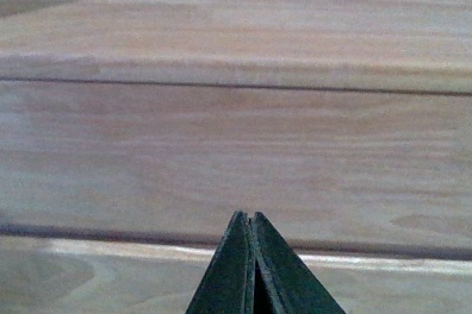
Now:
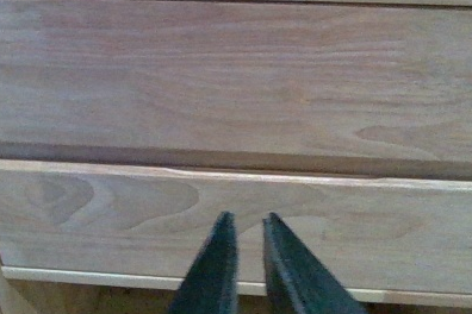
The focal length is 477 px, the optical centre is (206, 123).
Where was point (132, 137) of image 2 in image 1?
[136, 220]
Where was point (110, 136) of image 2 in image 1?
[110, 219]
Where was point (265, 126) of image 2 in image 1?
[288, 213]
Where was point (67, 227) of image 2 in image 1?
[65, 301]
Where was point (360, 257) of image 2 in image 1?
out of view
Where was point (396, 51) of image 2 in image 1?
[448, 142]
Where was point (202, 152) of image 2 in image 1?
[215, 234]
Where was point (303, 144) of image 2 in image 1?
[332, 231]
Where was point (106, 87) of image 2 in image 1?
[105, 173]
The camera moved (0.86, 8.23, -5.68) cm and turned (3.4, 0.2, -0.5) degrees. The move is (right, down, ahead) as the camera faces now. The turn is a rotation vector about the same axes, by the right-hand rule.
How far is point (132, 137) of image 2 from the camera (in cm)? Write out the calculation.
Match in image 1: (136, 220)
Lens distortion: small
Corrected for the turn = (136, 220) rotated by (-3.4, -0.2, 0.5) degrees = (132, 249)
Shift in y = 249 - 137 = 112 px
Pixels from centre = 249 - 123 = 126 px
Depth = (focal length * move down - pixels from centre * move ahead) / shift = (477 * 8.23 - 126 * (-5.68)) / 112 = (3925.71 - (-715.68)) / 112 = 4641.39 / 112 = 41.4 cm
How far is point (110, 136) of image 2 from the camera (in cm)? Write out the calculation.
Match in image 1: (110, 219)
Lens distortion: small
Corrected for the turn = (110, 219) rotated by (-3.4, -0.2, 0.5) degrees = (106, 248)
Shift in y = 248 - 136 = 112 px
Pixels from centre = 248 - 123 = 125 px
Depth = (focal length * move down - pixels from centre * move ahead) / shift = (477 * 8.23 - 125 * (-5.68)) / 112 = (3925.71 - (-710)) / 112 = 4635.71 / 112 = 41.4 cm
